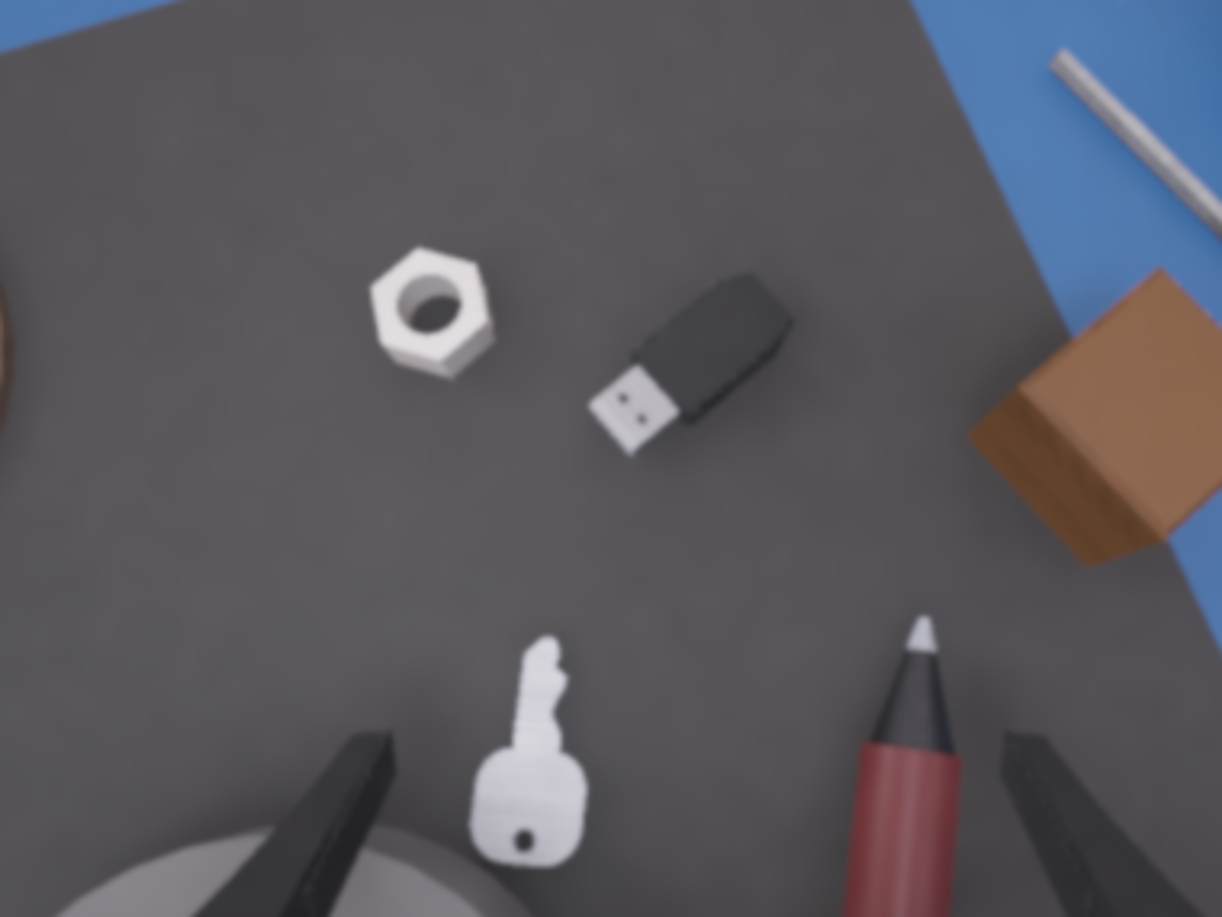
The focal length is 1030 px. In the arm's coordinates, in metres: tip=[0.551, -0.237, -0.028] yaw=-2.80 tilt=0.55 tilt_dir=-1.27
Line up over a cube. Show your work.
Cube: pixel (1136, 423)
Going straight down, the gripper lands at: (692, 744)
Gap right in the picture ≈ 0.069 m
Gap up in the picture ≈ 0.050 m
Picture right, in the arm's axes = (cos(yaw), sin(yaw)) = (cos(-2.80), sin(-2.80)) = (-0.942, -0.335)
Picture up, in the arm's axes = (-sin(yaw), cos(yaw)) = (0.335, -0.942)
Move = gap right × picture right + gap up × picture up = 0.069 × (-0.942, -0.335) + 0.050 × (0.335, -0.942) = (-0.048, -0.070) m
Goal = tip + move = (0.551, -0.237) + (-0.048, -0.070) = (0.503, -0.307) m
Length of the move = √((-0.048)² + (-0.070)²) = 0.085 m
Lined up before moving (within 0.02 m)? 0.085 ≥ 0.02, so no
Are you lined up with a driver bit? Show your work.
Driver bit: pixel (1185, 185)
Going straight down, the gripper lands at: (692, 744)
Gap right in the picture ≈ 0.097 m
Gap up in the picture ≈ 0.108 m
Picture right, in the arm's axes = (cos(yaw), sin(yaw)) = (cos(-2.80), sin(-2.80)) = (-0.942, -0.335)
Picture up, in the arm's axes = (-sin(yaw), cos(yaw)) = (0.335, -0.942)
Move = gap right × picture right + gap up × picture up = 0.097 × (-0.942, -0.335) + 0.108 × (0.335, -0.942) = (-0.055, -0.134) m
Goal = tip + move = (0.551, -0.237) + (-0.055, -0.134) = (0.496, -0.371) m
Length of the move = √((-0.055)² + (-0.134)²) = 0.145 m
Lined up (within 0.02 m)? 0.145 ≥ 0.02, so no
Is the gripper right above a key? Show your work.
Key: pixel (532, 777)
Going straight down, the gripper lands at: (692, 744)
Gap right in the picture ≈ -0.027 m
Gap up in the picture ≈ -0.005 m
Picture right, in the arm's axes = (cos(yaw), sin(yaw)) = (cos(-2.80), sin(-2.80)) = (-0.942, -0.335)
Picture up, in the arm's axes = (-sin(yaw), cos(yaw)) = (0.335, -0.942)
Move = gap right × picture right + gap up × picture up = -0.027 × (-0.942, -0.335) + (-0.005) × (0.335, -0.942) = (0.024, 0.014) m
Goal = tip + move = (0.551, -0.237) + (0.024, 0.014) = (0.575, -0.223) m
Length of the move = √(0.024² + 0.014²) = 0.028 m
Lined up (within 0.02 m)? 0.028 ≥ 0.02, so no
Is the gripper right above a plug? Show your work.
Plug: pixel (693, 361)
Going straight down, the gripper lands at: (692, 744)
Gap right in the picture ≈ 0.000 m
Gap up in the picture ≈ 0.068 m
Picture right, in the arm's axes = (cos(yaw), sin(yaw)) = (cos(-2.80), sin(-2.80)) = (-0.942, -0.335)
Picture up, in the arm's axes = (-sin(yaw), cos(yaw)) = (0.335, -0.942)
Move = gap right × picture right + gap up × picture up = 0.000 × (-0.942, -0.335) + 0.068 × (0.335, -0.942) = (0.023, -0.064) m
Goal = tip + move = (0.551, -0.237) + (0.023, -0.064) = (0.574, -0.301) m
Length of the move = √(0.023² + (-0.064)²) = 0.068 m
Lined up (within 0.02 m)? 0.068 ≥ 0.02, so no
